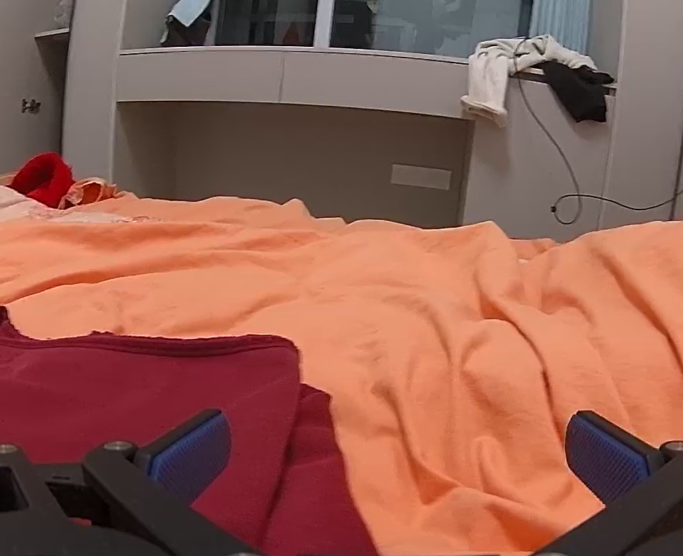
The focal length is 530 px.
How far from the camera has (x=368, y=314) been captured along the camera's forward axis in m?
0.405

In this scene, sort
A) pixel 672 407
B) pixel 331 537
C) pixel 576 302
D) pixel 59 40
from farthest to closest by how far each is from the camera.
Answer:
pixel 59 40 > pixel 576 302 > pixel 672 407 > pixel 331 537

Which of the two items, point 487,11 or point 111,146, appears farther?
point 487,11

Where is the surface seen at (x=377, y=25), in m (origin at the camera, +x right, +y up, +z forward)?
(0.158, 1.288, 2.455)

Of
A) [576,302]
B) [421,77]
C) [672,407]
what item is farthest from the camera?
[421,77]

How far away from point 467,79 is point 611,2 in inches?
27.26

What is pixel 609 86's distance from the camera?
5.103 feet

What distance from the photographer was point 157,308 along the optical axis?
1.357ft

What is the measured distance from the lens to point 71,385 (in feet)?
0.910

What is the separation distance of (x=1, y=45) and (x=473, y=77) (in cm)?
196.0

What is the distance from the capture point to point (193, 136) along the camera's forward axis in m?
2.393

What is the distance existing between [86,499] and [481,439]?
234 millimetres

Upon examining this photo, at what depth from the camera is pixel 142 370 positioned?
0.295 m

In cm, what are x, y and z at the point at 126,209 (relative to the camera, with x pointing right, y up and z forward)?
(-53.2, 16.9, 121.1)

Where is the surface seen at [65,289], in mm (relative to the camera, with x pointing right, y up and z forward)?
(-255, -9, 436)

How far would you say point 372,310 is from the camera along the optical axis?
0.414 meters

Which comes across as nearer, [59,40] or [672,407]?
[672,407]

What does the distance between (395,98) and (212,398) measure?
5.300ft

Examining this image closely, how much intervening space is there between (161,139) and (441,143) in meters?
1.277

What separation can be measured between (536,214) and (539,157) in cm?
19.9

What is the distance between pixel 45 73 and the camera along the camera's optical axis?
6.790 feet

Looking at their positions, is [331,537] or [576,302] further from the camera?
[576,302]

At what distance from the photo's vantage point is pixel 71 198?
1.319 m
